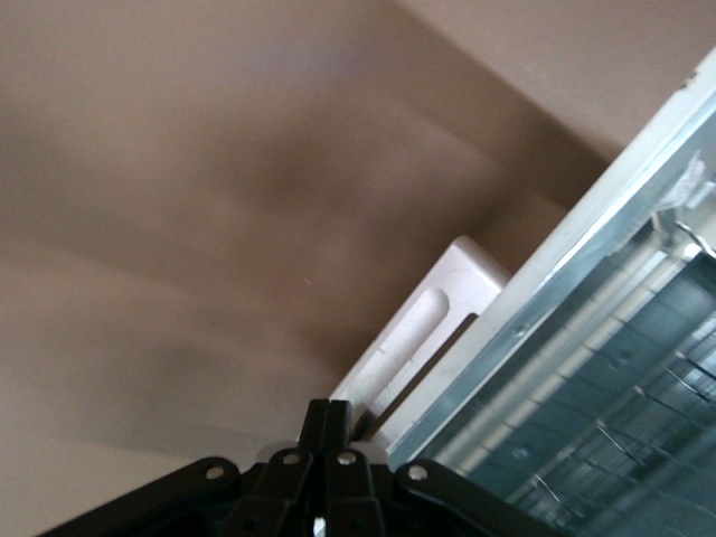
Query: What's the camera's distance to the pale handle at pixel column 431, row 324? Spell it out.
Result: Six inches.
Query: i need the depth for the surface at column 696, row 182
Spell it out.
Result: Five inches.
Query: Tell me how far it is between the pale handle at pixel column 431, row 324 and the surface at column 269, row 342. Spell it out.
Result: Five inches.
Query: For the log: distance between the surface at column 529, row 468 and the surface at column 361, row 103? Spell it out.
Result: Eight inches.
